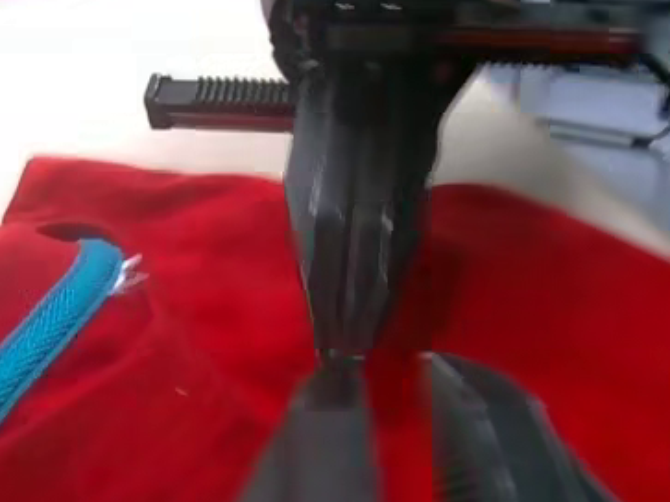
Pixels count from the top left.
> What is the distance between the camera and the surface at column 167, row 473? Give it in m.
0.136 meters
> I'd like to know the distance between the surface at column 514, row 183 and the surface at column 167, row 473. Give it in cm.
16.7 centimeters
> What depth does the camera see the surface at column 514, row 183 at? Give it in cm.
25.7 centimeters
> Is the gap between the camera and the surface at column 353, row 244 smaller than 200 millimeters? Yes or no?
yes
